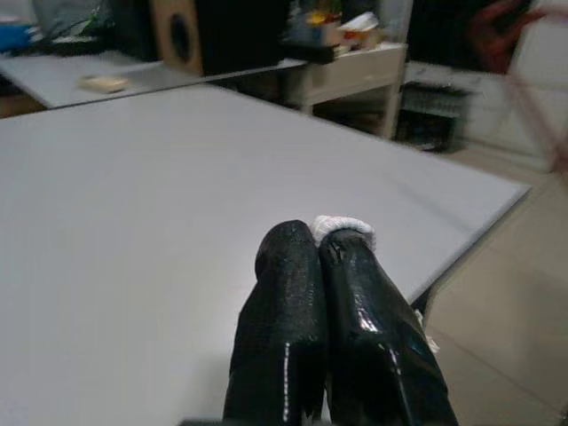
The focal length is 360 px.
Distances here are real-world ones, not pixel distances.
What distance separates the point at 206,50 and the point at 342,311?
929 mm

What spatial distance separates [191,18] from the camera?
84.5 centimetres

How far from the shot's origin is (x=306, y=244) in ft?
0.267

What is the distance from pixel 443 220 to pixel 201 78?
2.310ft

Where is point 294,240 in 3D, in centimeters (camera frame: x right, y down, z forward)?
(0.2, 0.5, 8.2)

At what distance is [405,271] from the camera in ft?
1.049

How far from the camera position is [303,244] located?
0.081 m

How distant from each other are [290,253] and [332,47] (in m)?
1.079

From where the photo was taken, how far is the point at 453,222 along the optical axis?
38.4 centimetres

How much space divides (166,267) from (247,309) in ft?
0.872

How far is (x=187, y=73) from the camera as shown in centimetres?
93.1

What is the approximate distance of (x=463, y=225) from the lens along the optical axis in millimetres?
377

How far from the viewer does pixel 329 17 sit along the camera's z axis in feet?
3.780

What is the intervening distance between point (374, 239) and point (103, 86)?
2.886 ft

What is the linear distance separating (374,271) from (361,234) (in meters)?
0.019

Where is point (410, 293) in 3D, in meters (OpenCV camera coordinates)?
(0.104, 0.064, 0.301)

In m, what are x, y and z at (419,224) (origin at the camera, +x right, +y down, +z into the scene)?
(0.141, 0.008, 0.380)

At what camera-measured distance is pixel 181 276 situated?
0.307 metres
